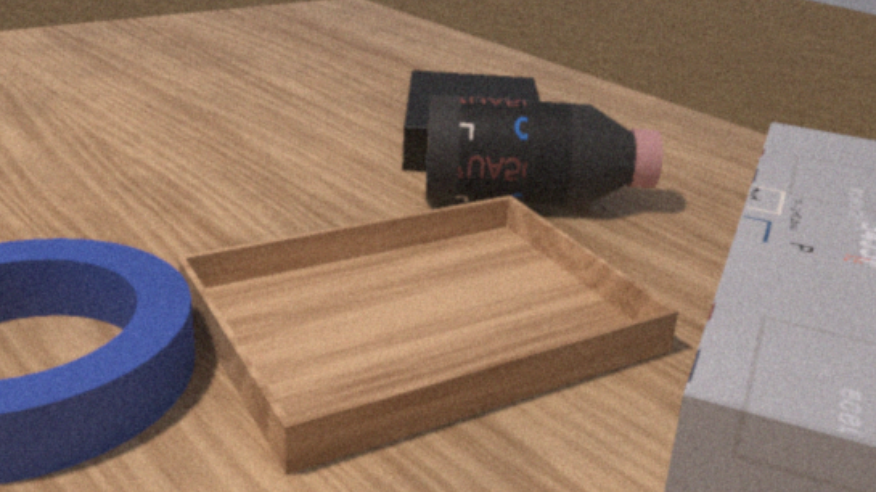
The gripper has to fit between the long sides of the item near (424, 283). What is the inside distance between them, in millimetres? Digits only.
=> 113
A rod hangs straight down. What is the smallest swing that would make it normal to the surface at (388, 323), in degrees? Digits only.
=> 0
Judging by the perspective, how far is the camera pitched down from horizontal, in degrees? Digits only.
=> 27
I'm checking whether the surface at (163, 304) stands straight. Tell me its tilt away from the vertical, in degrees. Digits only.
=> 90
